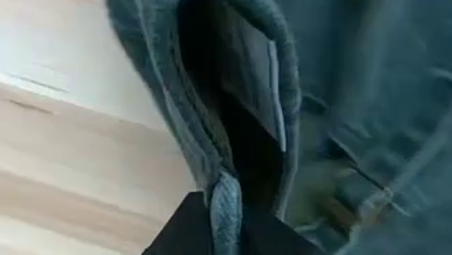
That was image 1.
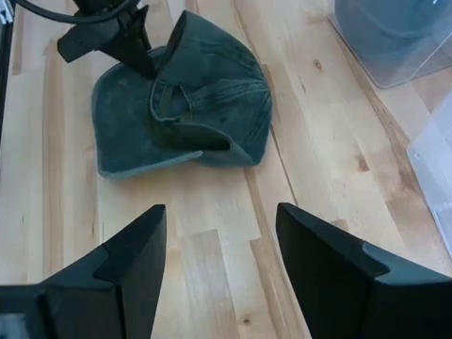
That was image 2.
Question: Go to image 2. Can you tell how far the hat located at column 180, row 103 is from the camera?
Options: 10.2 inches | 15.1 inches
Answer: 15.1 inches

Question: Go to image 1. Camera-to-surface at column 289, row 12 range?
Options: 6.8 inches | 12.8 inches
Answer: 6.8 inches

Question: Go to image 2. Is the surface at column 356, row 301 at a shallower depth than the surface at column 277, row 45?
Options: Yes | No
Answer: Yes

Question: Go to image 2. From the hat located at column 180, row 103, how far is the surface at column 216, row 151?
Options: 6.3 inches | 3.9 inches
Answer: 3.9 inches

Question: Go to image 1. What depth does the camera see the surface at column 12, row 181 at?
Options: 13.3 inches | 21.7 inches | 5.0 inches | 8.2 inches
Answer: 8.2 inches

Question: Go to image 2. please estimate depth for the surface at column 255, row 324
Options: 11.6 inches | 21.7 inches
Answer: 11.6 inches

